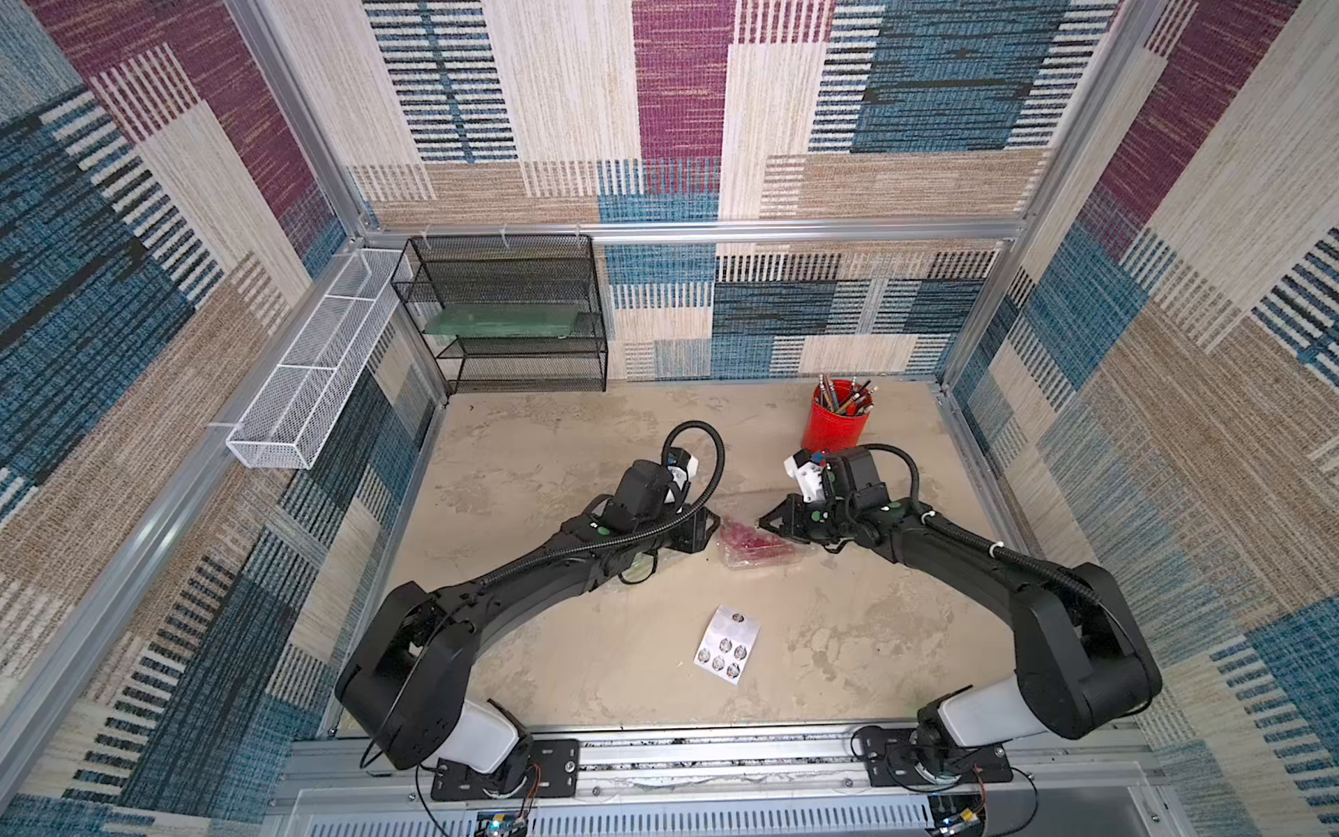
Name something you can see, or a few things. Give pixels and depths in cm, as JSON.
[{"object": "pencils in red cup", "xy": [859, 401], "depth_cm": 98.5}, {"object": "black wire mesh shelf", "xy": [516, 315], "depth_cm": 100.8}, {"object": "green mat on shelf", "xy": [460, 320], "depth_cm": 99.3}, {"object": "aluminium base rail", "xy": [706, 780], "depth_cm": 74.1}, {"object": "white wire mesh basket", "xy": [282, 432], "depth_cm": 70.4}]
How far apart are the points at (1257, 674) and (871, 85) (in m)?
0.906
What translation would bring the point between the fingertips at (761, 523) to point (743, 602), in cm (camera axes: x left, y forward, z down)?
2.7, 1.6, 13.7
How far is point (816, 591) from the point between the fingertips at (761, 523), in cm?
16.2
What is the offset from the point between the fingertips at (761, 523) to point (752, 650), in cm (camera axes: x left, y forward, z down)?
2.2, -5.0, 19.2
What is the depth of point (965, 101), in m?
0.816
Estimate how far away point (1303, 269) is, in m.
0.552
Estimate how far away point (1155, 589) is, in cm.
73.9
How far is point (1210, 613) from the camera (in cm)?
66.3
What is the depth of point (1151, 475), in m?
0.741
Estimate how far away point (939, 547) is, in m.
0.581
